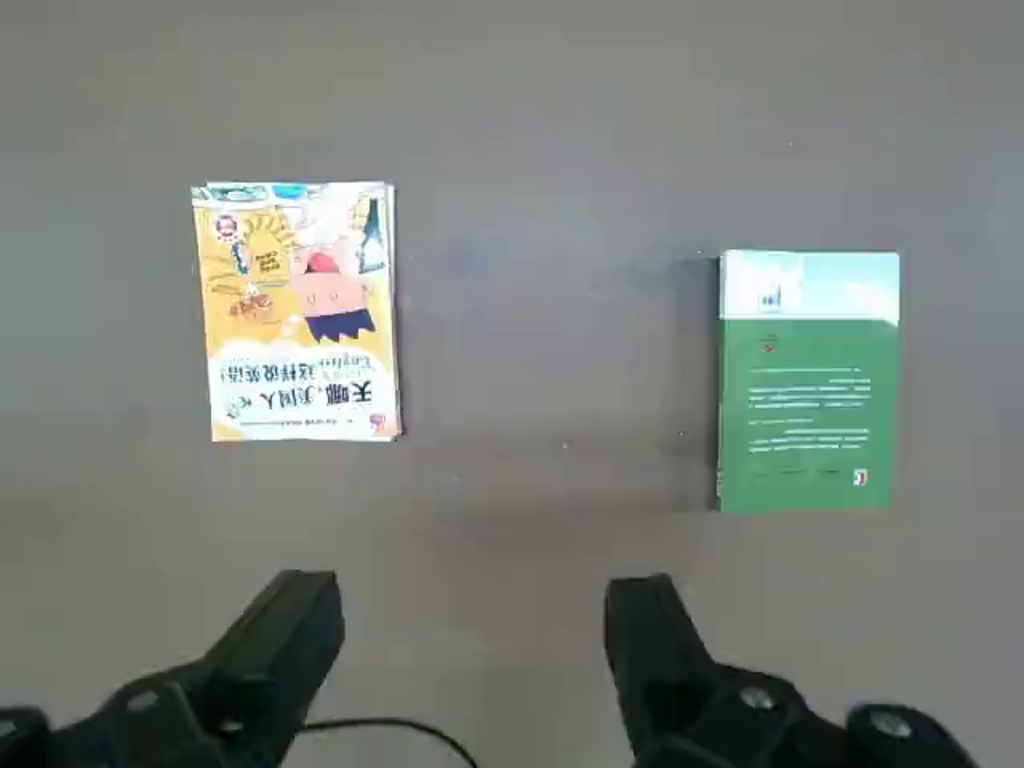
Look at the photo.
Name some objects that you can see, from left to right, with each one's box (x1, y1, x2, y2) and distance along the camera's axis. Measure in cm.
1. yellow book: [192, 182, 402, 440], 56.1 cm
2. green book: [718, 250, 901, 514], 57.0 cm

